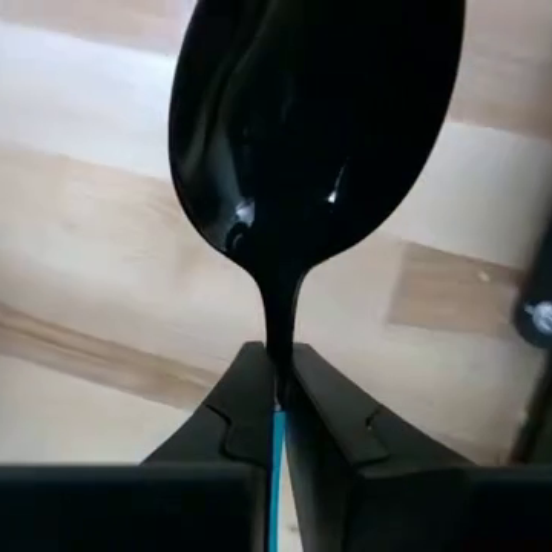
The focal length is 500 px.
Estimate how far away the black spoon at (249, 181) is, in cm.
9.3
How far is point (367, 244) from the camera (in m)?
0.185
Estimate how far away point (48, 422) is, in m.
0.217
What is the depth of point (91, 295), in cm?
20.5
